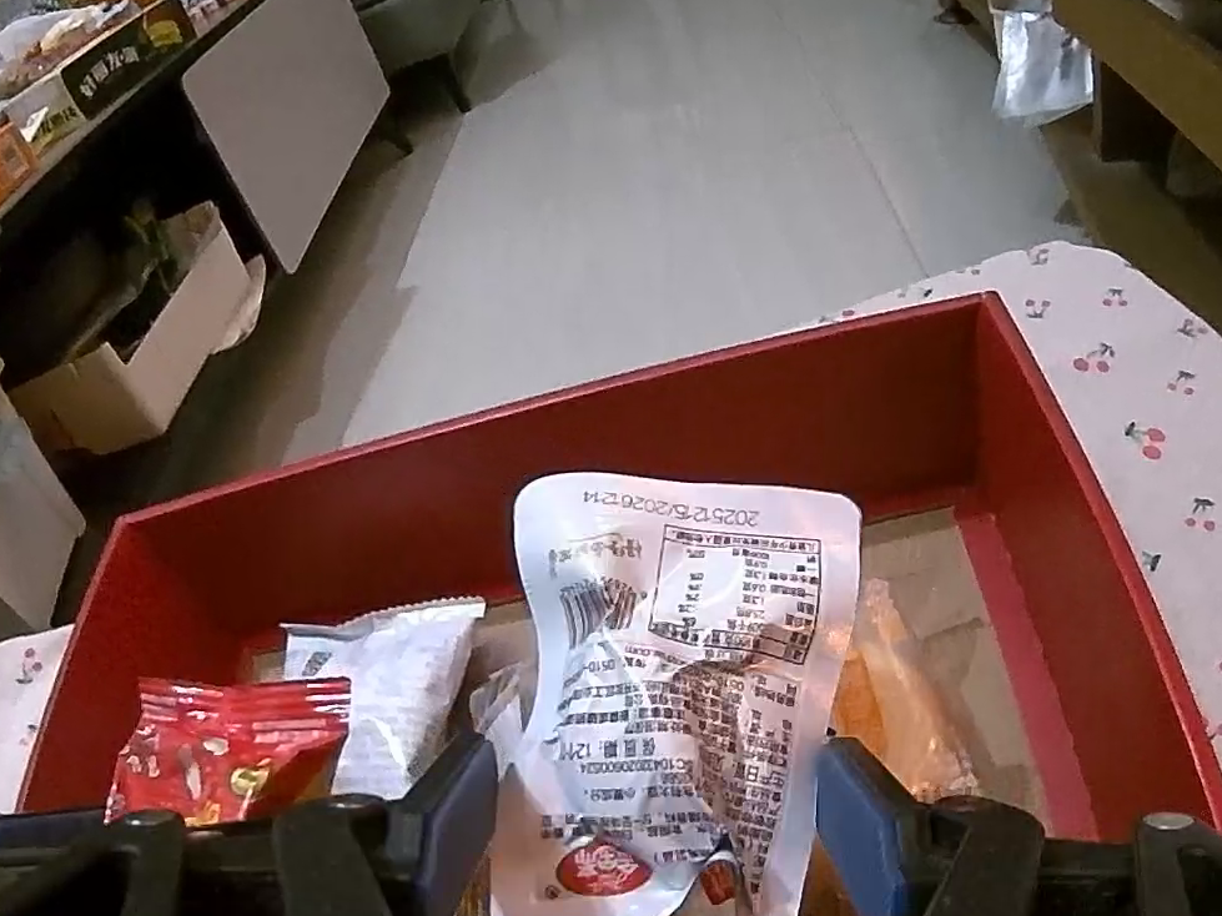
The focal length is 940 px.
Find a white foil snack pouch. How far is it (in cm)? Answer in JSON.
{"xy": [688, 612], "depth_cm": 15.0}
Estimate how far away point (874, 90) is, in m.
1.131
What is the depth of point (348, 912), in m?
0.072
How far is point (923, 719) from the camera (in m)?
0.193
